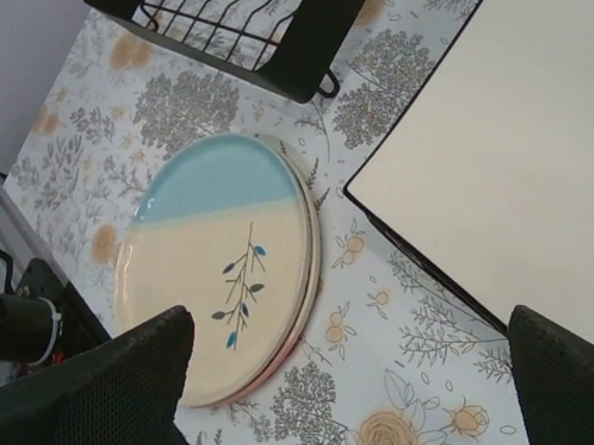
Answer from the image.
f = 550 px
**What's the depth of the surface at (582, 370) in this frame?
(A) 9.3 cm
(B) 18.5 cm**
(A)

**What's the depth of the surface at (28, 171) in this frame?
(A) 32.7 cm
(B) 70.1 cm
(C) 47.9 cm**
(B)

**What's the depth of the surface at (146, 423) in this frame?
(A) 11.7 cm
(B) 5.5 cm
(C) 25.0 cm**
(A)

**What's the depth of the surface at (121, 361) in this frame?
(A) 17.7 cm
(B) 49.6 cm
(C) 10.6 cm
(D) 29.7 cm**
(C)

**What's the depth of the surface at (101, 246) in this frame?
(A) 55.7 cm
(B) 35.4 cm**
(A)

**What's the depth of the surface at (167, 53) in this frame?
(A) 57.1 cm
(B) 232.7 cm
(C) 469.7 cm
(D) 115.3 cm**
(A)

